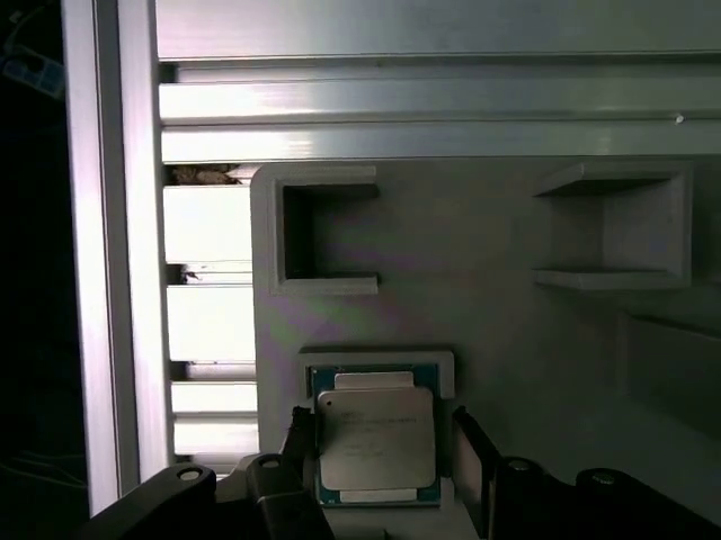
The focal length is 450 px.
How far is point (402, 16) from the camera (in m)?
0.17
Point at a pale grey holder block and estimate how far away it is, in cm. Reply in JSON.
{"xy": [634, 203], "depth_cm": 14.9}
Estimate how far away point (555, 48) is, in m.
0.17
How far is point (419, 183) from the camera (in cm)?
17.0
